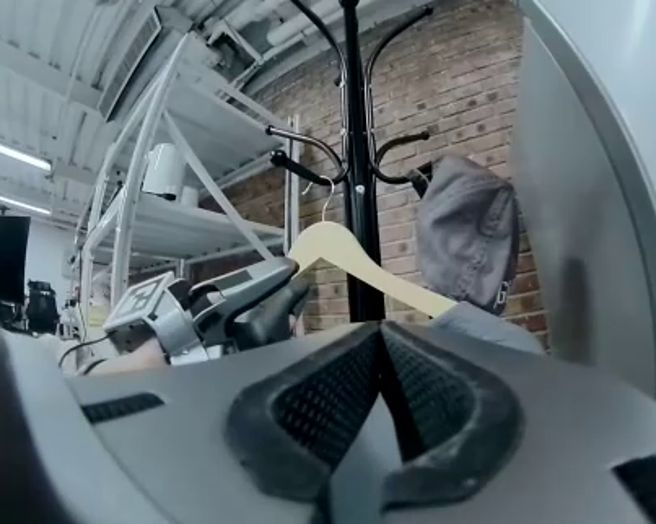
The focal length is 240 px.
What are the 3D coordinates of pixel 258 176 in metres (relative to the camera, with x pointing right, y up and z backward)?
(-0.395, 0.451, -1.299)

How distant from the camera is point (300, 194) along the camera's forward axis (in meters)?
1.10

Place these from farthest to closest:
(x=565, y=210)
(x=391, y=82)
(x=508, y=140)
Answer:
(x=391, y=82) → (x=508, y=140) → (x=565, y=210)

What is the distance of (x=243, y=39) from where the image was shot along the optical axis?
1027 mm

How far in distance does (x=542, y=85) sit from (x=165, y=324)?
482 millimetres

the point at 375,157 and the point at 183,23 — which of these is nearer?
the point at 375,157

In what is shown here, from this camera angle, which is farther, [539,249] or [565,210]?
[539,249]

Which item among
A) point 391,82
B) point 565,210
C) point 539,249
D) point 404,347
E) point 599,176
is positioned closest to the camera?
point 404,347

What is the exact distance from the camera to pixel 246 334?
0.797 feet

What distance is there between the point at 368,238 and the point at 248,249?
969 millimetres

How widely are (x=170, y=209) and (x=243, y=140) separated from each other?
21.99 inches

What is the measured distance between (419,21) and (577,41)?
117.9 cm

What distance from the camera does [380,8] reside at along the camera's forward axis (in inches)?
32.69

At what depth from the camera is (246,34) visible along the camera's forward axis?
43.56 inches

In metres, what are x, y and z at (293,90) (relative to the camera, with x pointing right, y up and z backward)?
(-0.238, 0.969, -1.217)

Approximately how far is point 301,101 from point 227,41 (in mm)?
619

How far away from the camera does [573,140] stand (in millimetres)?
166

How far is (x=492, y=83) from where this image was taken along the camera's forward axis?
60.0 centimetres

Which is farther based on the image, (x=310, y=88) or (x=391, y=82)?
(x=310, y=88)

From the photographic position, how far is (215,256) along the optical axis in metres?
1.36

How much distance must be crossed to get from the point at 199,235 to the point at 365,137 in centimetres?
87.2

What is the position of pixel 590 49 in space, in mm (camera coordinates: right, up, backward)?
(213, 166, -80)

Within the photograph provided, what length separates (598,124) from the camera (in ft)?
0.36
